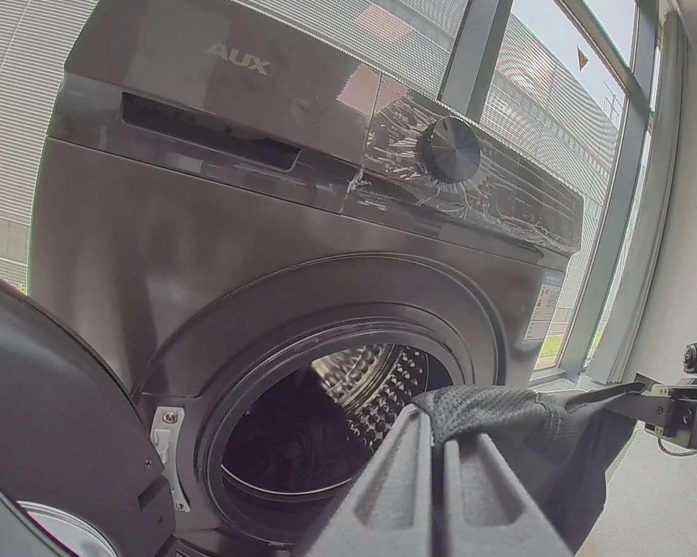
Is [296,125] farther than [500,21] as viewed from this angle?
No

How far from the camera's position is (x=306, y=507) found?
1.367ft

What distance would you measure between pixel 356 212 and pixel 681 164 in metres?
2.58

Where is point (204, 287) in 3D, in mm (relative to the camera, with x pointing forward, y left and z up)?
(228, 102, -8)

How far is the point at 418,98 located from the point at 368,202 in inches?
4.06

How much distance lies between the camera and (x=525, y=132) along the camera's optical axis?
3.608 ft

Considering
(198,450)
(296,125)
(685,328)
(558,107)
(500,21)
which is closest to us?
(296,125)

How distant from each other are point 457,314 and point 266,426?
35.8 centimetres

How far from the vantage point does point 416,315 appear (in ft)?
1.06

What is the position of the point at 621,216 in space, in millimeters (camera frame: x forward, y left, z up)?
(1478, -1649, 343)

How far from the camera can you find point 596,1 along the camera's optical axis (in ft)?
3.22

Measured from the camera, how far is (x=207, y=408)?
10.37 inches

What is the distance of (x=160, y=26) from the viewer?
158 millimetres

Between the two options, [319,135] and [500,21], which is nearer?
[319,135]

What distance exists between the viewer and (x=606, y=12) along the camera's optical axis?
1.03 m

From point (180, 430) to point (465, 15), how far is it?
4.416ft

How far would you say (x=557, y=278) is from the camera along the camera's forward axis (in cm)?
40.1

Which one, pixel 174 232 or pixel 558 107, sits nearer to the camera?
pixel 174 232

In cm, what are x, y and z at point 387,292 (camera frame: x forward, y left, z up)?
(29.8, -3.6, -1.3)

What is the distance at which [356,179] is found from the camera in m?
0.24

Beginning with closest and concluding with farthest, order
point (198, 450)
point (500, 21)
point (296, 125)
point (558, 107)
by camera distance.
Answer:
point (296, 125)
point (198, 450)
point (500, 21)
point (558, 107)

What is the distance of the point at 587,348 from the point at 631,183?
110.3 cm

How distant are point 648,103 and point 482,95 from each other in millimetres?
1657
